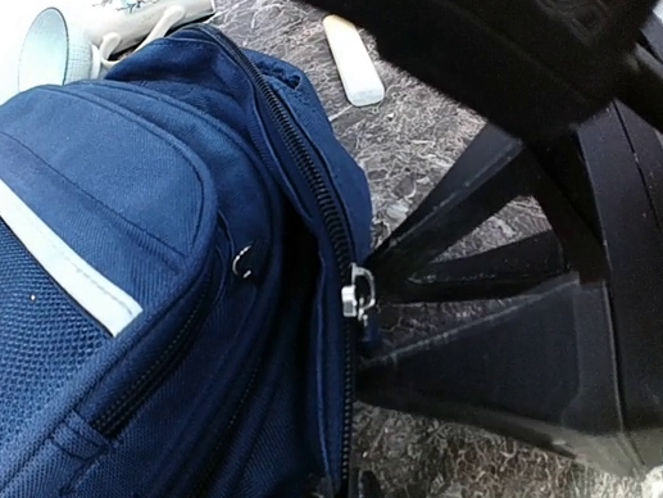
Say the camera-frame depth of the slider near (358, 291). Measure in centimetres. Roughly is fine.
11 centimetres

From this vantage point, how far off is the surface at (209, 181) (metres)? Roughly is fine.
0.12 metres

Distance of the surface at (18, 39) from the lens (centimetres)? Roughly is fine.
39 centimetres

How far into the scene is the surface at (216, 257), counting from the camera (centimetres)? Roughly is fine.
11 centimetres

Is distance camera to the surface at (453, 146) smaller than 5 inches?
no

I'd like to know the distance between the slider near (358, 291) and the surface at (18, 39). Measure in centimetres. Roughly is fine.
54 centimetres

